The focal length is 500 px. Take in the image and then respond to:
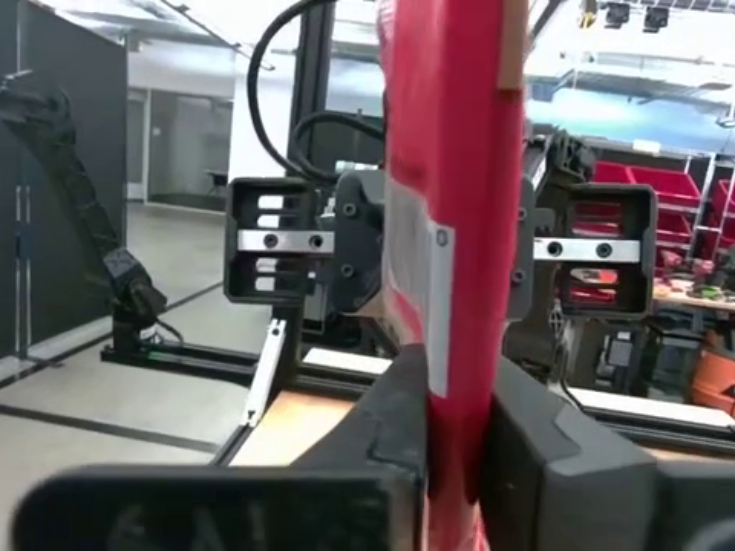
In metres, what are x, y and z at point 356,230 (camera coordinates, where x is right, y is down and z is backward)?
(-0.004, -0.018, -0.203)

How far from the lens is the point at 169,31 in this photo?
4.10m

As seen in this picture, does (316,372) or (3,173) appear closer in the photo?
(316,372)

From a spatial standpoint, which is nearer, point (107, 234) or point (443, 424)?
point (443, 424)

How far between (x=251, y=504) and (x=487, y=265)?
0.145 feet

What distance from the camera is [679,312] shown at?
9.800 feet

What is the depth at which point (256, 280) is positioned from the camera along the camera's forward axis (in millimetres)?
234

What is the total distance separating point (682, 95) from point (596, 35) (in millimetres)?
948

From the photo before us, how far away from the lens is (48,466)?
69.50 inches

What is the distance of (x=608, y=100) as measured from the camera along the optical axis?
4.32m

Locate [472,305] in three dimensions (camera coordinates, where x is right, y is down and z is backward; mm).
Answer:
(15, 4, -70)

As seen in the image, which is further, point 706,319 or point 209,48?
point 209,48

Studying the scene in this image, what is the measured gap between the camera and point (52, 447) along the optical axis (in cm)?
187.8

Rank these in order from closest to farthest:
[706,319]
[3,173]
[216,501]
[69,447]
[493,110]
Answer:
[216,501] → [493,110] → [69,447] → [3,173] → [706,319]

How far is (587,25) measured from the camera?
3996 millimetres

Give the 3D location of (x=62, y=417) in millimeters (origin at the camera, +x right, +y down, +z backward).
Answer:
(-1270, 591, -2099)

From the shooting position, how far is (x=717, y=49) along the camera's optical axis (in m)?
3.92

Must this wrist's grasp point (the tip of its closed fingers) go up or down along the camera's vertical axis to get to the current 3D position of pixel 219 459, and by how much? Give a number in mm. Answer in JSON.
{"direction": "down", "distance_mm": 183}

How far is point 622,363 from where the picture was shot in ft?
8.81

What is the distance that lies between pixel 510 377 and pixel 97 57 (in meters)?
3.15

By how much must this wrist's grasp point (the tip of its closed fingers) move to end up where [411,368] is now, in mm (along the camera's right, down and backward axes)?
(-8, -2, 19)

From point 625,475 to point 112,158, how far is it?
3.26 meters

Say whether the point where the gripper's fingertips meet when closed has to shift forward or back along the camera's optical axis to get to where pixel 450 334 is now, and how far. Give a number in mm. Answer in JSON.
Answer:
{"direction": "back", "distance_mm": 37}

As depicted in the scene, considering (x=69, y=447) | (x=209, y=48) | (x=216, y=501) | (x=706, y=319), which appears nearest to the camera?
(x=216, y=501)

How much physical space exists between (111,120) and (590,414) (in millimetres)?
2932

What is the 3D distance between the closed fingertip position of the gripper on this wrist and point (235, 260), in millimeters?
145
